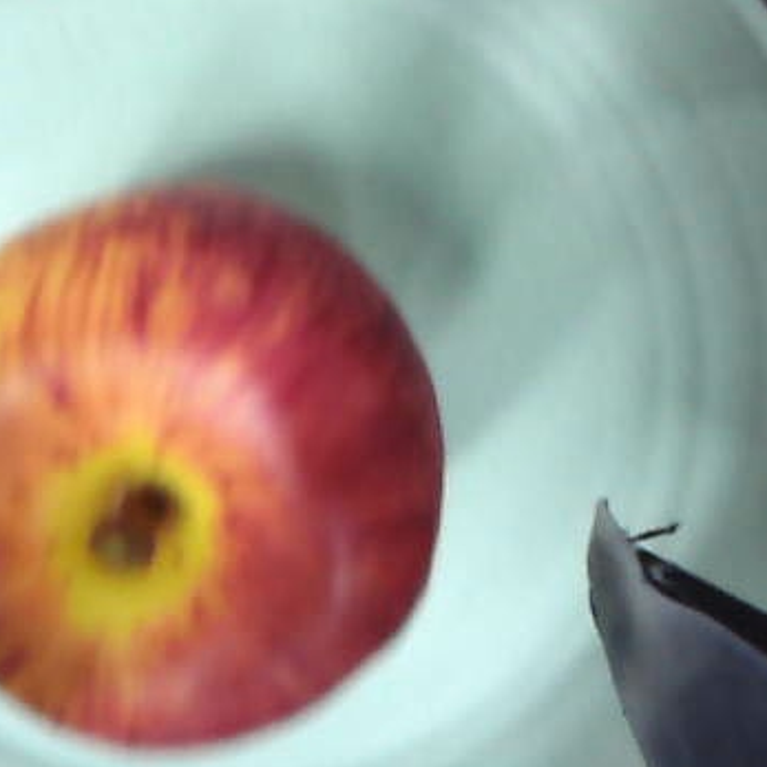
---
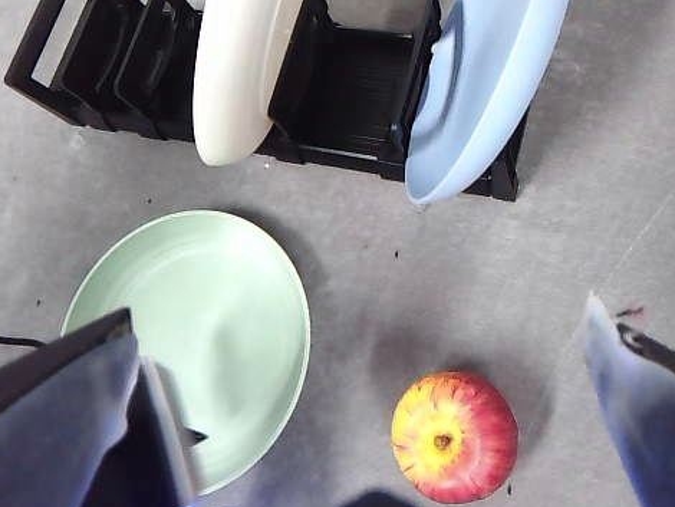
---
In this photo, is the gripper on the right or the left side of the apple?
left
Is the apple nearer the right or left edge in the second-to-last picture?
left
